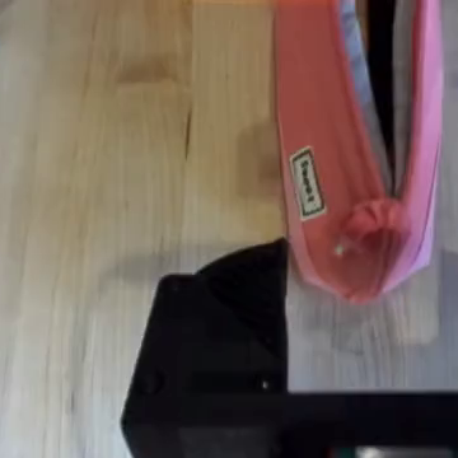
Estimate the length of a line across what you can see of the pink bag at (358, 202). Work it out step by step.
True size ≈ 12.8 cm
Edge pixels: (358, 27), (358, 302)
Size in the image = 302 - 27 = 275 px
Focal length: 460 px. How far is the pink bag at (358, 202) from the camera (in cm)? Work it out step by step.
Distance = focal length × true size / size in the image = 460 × 12.8 / 275 = 21.4 cm
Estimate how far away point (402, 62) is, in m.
0.194
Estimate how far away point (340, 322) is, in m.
0.273
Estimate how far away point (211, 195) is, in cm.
28.3
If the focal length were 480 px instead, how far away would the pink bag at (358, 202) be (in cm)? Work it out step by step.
Distance = focal length × true size / size in the image = 480 × 12.8 / 275 = 22.3 cm
